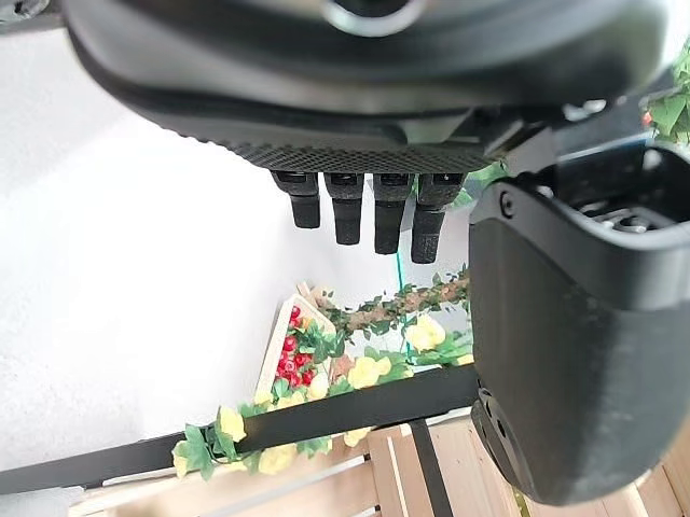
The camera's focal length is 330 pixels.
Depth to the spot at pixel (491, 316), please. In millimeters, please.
88 mm.
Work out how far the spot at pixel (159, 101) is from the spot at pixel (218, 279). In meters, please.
1.096 m.
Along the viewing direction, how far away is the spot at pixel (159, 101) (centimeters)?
5.6 cm.
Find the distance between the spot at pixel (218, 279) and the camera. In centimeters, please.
106.1 cm.
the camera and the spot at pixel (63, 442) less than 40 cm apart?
No.
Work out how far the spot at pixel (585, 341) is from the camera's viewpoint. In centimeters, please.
6.4 cm.
